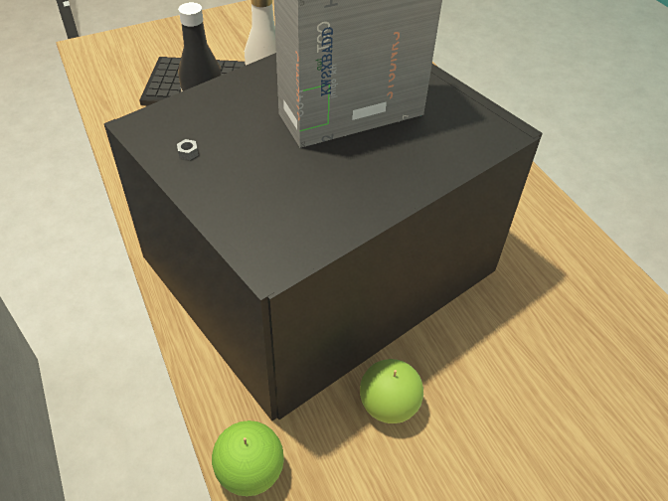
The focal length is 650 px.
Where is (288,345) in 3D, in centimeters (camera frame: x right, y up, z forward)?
(-4.3, -9.1, 62.0)

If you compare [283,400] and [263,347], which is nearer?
[263,347]

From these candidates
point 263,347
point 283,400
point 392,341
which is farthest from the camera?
point 392,341

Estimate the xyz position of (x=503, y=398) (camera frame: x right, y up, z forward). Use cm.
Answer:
(19.1, -16.7, 74.2)

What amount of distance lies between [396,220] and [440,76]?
0.799 ft

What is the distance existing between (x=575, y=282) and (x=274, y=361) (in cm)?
44.1

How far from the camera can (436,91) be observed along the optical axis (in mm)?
746

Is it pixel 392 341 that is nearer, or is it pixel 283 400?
pixel 283 400

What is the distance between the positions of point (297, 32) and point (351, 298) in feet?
0.839

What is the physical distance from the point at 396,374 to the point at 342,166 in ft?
0.735

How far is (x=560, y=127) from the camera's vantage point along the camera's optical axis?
8.438 feet

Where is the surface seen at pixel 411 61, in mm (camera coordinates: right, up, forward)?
(77, 189, 654)

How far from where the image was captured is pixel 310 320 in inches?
24.31

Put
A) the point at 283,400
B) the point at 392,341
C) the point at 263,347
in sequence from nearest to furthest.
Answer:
the point at 263,347
the point at 283,400
the point at 392,341

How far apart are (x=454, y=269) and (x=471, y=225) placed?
0.071 metres

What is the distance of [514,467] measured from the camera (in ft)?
2.262

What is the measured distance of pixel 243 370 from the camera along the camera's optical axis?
71.0 cm

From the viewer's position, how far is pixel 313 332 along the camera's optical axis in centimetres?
63.7

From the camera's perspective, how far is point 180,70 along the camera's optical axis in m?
0.896

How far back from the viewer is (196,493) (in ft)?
5.210

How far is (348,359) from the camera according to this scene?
733 mm

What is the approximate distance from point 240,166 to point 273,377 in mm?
215
